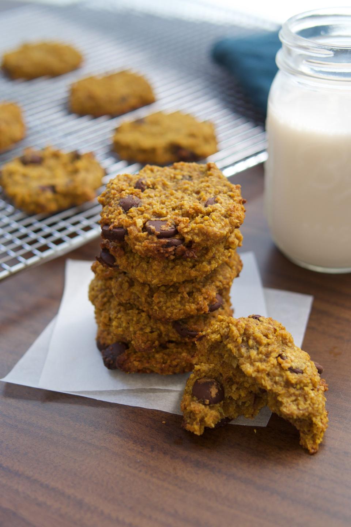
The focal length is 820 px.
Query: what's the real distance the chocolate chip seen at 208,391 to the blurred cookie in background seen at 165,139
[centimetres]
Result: 24.2 cm.
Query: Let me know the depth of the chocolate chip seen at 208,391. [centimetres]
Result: 35.7 cm.
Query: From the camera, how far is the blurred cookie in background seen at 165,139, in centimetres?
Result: 55.4 cm.
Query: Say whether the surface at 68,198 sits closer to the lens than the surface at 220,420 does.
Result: Nope.
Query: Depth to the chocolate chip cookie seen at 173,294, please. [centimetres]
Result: 37.2 cm.
